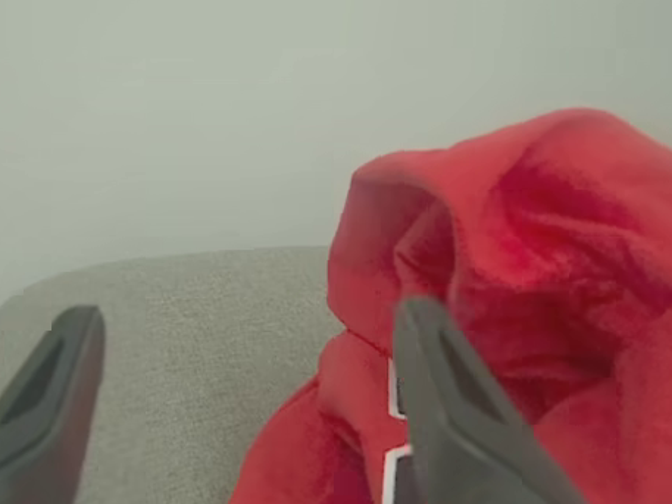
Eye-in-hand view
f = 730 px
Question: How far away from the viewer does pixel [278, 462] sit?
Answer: In this image, the depth of pixel [278, 462] is roughly 23.3 centimetres.

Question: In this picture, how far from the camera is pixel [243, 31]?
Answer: The image puts pixel [243, 31] at a depth of 49.9 centimetres.

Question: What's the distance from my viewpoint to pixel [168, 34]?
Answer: From where the picture was taken, pixel [168, 34] is about 47.9 centimetres away.

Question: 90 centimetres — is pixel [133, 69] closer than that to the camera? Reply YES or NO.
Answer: YES

